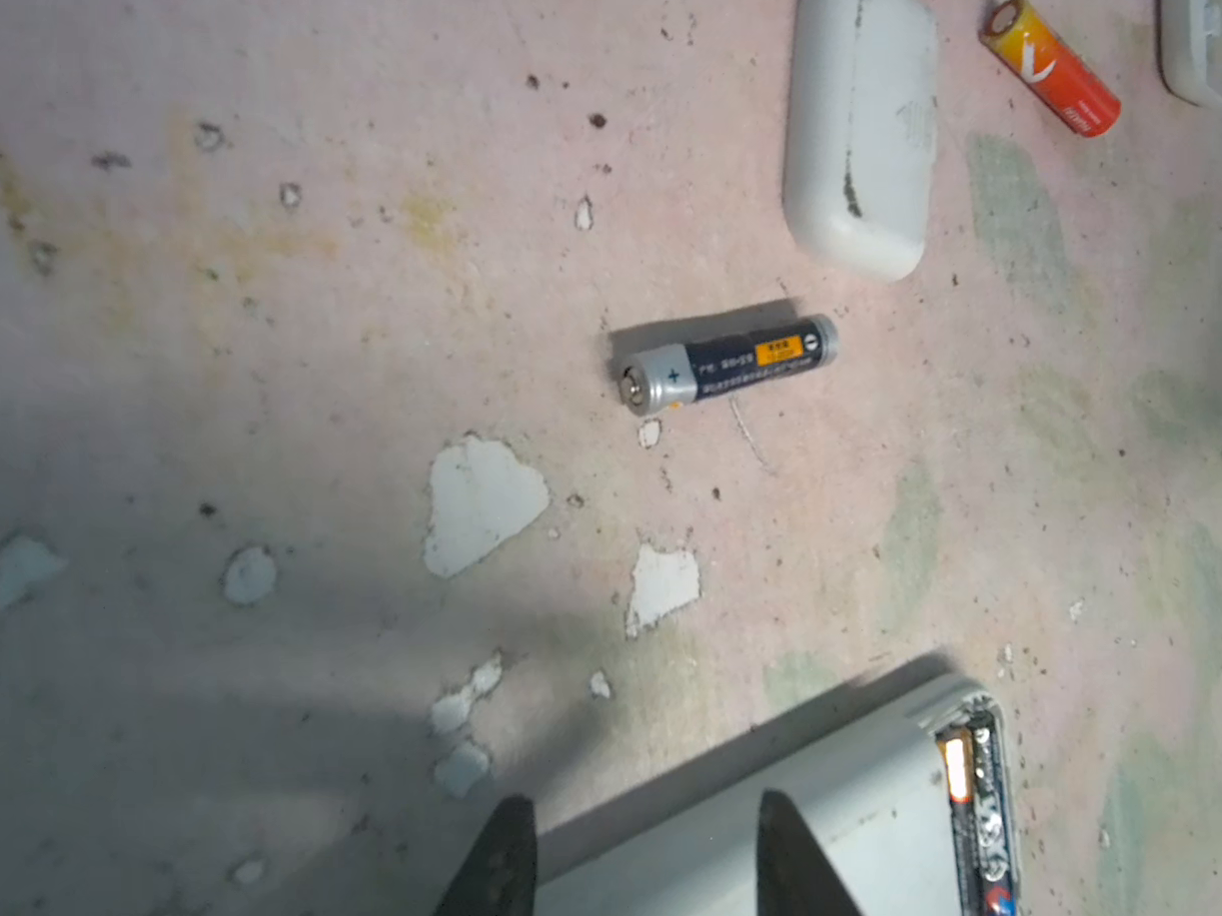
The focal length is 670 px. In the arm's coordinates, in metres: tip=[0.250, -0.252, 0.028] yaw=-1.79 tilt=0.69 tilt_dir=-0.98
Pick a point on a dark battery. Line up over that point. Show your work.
Dark battery: pixel (729, 362)
Spot straight below the gripper: (572, 767)
Offset right in the image ~ 0.024 m
Offset up in the image ~ 0.063 m
Image right, in the arm's axes = (cos(yaw), sin(yaw)) = (cos(-1.79), sin(-1.79)) = (-0.217, -0.976)
Image up, in the arm's axes = (-sin(yaw), cos(yaw)) = (0.976, -0.217)
Move = offset right * image right + offset up * image up = 0.024 * (-0.217, -0.976) + 0.063 * (0.976, -0.217) = (0.056, -0.037) m
New position = tip + move = (0.250, -0.252) + (0.056, -0.037) = (0.306, -0.289) m
Distance to move = sqrt(0.056**2 + (-0.037)**2) = 0.067 m
Lined up already (within 0.02 m)? 0.067 >= 0.02, so no
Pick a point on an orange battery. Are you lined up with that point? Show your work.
Orange battery: pixel (1051, 66)
Spot straight below the gripper: (572, 767)
Offset right in the image ~ 0.119 m
Offset up in the image ~ 0.134 m
Image right, in the arm's axes = (cos(yaw), sin(yaw)) = (cos(-1.79), sin(-1.79)) = (-0.217, -0.976)
Image up, in the arm's axes = (-sin(yaw), cos(yaw)) = (0.976, -0.217)
Move = offset right * image right + offset up * image up = 0.119 * (-0.217, -0.976) + 0.134 * (0.976, -0.217) = (0.105, -0.145) m
New position = tip + move = (0.250, -0.252) + (0.105, -0.145) = (0.355, -0.397) m
Distance to move = sqrt(0.105**2 + (-0.145)**2) = 0.179 m
Lined up (within 0.02 m)? 0.179 >= 0.02, so no
